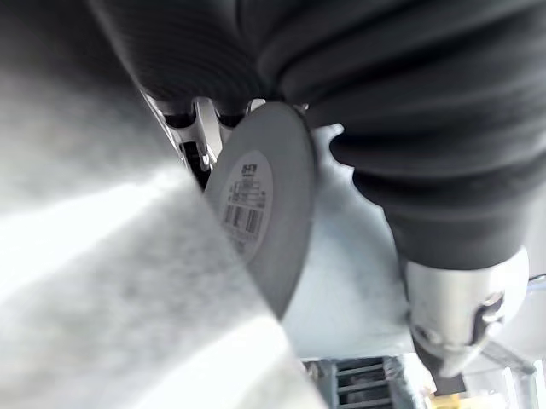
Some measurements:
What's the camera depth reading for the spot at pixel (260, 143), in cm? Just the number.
10

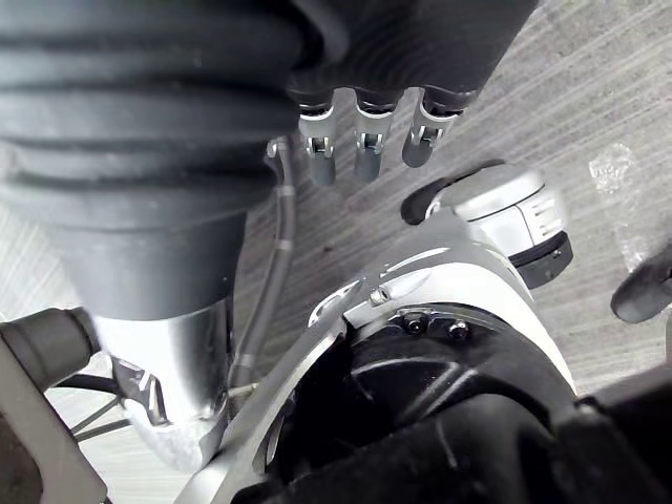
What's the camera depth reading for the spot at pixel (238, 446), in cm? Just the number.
12

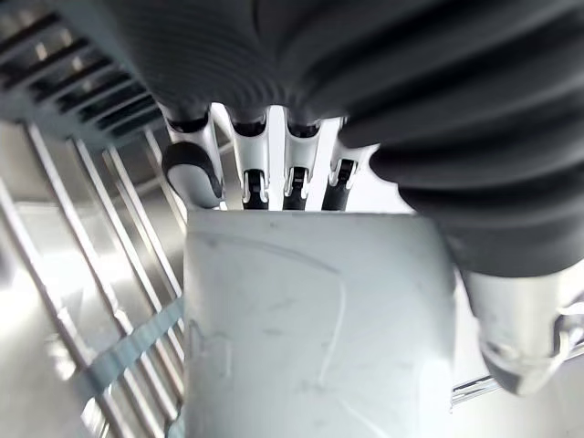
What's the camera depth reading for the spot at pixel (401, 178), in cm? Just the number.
7

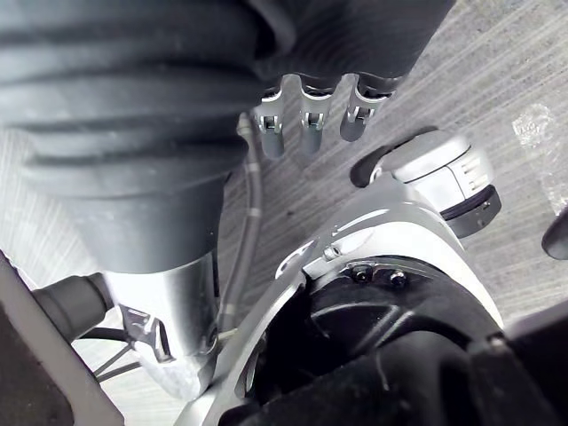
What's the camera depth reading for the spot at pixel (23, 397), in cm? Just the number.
16

